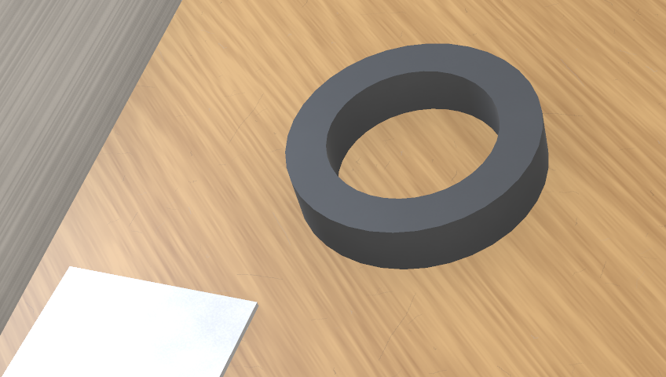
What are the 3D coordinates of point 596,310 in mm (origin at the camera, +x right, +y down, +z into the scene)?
(103, 48, 544)

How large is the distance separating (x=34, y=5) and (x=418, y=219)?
19.5 centimetres

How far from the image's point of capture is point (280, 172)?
0.63m

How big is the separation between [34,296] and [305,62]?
0.17m

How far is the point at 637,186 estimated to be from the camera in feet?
1.91

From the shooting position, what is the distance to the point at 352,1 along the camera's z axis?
2.313 feet

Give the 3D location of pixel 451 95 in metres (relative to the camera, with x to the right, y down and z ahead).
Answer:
(0.054, -0.042, 0.629)

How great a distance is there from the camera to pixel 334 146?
24.39 inches

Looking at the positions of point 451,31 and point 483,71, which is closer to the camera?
point 483,71

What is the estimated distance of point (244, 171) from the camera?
640 mm

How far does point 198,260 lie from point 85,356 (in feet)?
0.21

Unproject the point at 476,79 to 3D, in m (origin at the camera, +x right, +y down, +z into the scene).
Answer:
(0.063, -0.048, 0.612)

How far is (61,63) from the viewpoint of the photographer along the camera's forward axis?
24.92 inches

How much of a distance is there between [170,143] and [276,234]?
0.286 ft

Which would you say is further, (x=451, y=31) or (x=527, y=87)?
(x=451, y=31)

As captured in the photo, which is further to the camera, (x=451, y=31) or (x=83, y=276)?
(x=451, y=31)

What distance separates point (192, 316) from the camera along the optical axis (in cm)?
58.5

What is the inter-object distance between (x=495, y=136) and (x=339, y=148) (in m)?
0.07

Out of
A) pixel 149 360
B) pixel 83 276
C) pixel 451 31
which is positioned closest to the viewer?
pixel 149 360

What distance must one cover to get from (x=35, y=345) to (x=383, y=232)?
6.23 inches

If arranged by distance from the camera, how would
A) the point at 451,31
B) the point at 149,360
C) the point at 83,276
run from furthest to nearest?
1. the point at 451,31
2. the point at 83,276
3. the point at 149,360

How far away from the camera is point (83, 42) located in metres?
0.65

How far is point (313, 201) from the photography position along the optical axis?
0.58 metres
